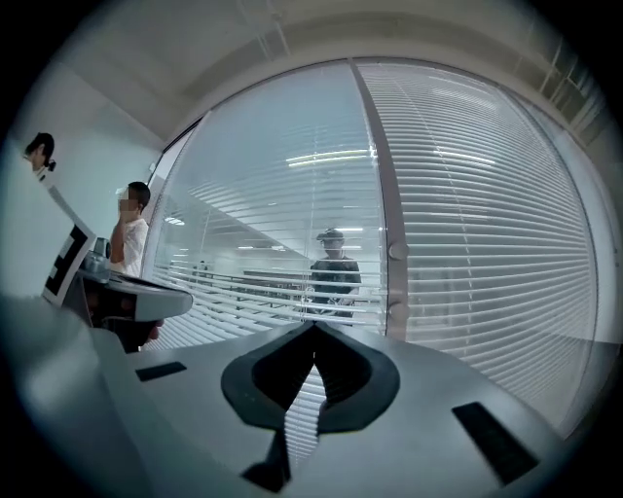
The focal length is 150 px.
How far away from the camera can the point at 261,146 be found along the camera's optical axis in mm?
419

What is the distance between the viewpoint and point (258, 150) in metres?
0.417

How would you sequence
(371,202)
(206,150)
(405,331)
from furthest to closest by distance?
(206,150) → (371,202) → (405,331)

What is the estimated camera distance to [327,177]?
12.71 inches

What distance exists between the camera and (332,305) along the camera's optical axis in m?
0.258

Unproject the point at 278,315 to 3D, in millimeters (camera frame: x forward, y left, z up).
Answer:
(279, 69, -140)

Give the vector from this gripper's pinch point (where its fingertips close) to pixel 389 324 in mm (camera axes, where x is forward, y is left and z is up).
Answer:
(96, -130, -70)

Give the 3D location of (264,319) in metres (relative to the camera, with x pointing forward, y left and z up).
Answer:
(0.284, 0.102, -0.153)

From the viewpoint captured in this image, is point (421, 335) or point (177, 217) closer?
point (421, 335)

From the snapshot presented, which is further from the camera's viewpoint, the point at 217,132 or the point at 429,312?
the point at 217,132

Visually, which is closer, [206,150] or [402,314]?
[402,314]

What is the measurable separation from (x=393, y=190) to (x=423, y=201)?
0.224ft

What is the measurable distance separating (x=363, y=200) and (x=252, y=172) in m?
0.332

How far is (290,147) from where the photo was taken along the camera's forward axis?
38.1cm

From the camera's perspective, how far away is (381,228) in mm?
257

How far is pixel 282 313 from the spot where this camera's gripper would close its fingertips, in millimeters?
197

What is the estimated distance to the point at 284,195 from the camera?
13.54 inches

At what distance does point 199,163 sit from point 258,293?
0.666 m

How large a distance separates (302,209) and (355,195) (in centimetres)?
12.0

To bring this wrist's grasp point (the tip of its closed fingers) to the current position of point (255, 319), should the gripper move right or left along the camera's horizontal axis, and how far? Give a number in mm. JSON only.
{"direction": "left", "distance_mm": 117}

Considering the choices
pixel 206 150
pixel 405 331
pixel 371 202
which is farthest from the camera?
pixel 206 150

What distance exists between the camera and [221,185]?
16.74 inches

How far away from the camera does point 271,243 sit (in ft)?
1.061

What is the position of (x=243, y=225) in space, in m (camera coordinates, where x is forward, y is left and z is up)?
(0.358, 0.178, 0.057)

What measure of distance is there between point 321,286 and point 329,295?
0.072 feet

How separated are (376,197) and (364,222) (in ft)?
0.189

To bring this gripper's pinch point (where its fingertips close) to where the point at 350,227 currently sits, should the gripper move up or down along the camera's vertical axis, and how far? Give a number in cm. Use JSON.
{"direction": "up", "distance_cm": 9.2}
